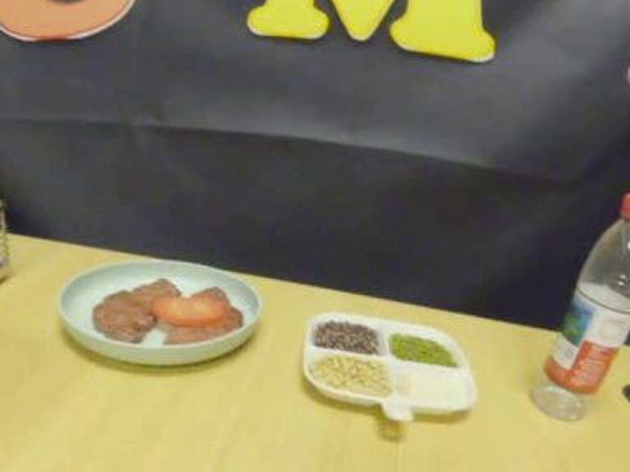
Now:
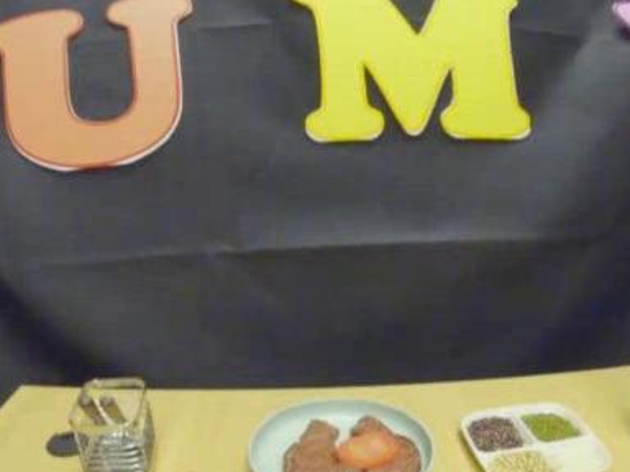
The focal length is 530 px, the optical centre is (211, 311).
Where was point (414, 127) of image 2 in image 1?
[360, 32]
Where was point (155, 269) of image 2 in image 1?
[81, 137]
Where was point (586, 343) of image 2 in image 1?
[530, 301]
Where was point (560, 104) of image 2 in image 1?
[534, 37]
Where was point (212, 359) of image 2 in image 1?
[116, 232]
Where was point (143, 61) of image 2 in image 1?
out of view
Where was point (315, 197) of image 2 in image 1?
[247, 87]
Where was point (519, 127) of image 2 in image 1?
[479, 49]
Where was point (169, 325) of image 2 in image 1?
[84, 192]
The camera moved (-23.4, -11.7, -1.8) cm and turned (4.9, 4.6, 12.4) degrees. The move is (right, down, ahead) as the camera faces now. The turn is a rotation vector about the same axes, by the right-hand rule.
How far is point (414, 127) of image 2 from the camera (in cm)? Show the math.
In image 1: (360, 32)
Lens distortion: too large to triangulate
Depth ≈ 68.5 cm
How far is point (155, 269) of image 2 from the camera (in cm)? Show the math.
In image 1: (81, 137)
Lens distortion: too large to triangulate
Depth ≈ 78.2 cm
